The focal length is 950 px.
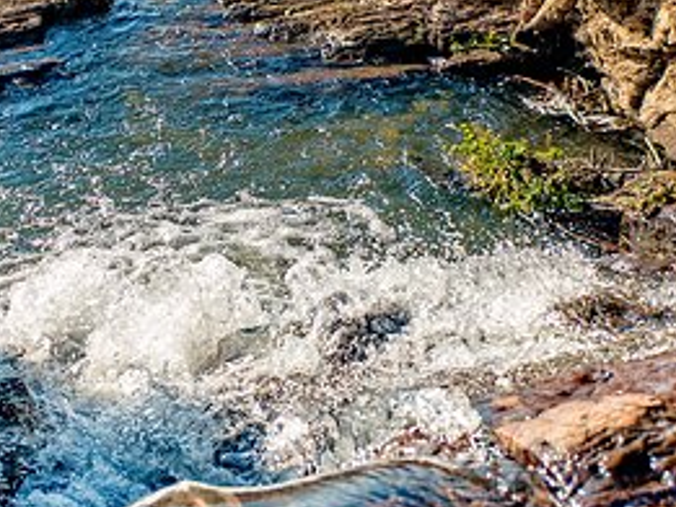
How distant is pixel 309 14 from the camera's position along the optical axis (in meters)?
17.6

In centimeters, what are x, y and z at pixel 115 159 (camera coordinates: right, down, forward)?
(-342, -145, 1418)

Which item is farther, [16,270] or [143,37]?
[143,37]

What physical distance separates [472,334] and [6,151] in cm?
847

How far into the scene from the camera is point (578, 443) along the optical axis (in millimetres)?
5628

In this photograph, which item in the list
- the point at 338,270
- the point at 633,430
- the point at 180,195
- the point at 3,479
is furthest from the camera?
the point at 180,195

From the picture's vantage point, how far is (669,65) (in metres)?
14.1

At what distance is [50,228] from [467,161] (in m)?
5.74

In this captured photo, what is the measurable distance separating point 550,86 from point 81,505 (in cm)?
1141

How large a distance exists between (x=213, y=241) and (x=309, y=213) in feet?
4.49

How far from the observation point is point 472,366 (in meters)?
8.31

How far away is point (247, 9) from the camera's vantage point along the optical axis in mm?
18302

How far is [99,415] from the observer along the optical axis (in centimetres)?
835

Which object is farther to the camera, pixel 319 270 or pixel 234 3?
pixel 234 3

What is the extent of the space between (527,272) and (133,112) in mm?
7632

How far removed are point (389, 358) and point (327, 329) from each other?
0.91 m

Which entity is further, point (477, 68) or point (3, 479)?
point (477, 68)

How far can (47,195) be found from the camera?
43.6ft

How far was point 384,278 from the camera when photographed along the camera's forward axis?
431 inches

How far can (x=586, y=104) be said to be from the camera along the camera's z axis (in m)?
15.1

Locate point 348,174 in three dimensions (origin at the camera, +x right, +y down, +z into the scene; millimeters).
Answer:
(129, -1140, 13429)

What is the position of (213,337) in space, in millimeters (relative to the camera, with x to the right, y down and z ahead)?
(-1320, 866, 9976)

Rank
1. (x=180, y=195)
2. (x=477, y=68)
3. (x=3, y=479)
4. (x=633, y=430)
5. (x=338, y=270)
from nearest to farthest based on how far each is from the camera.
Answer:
(x=633, y=430), (x=3, y=479), (x=338, y=270), (x=180, y=195), (x=477, y=68)
